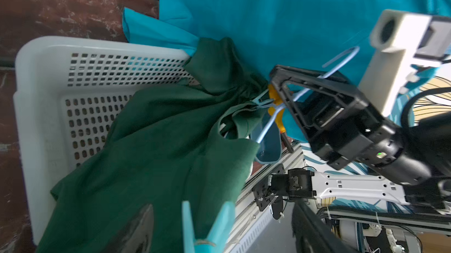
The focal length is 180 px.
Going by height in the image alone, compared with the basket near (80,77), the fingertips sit lower.
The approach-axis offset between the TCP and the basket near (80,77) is 0.21 m.
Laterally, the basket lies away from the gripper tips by 0.22 m left.
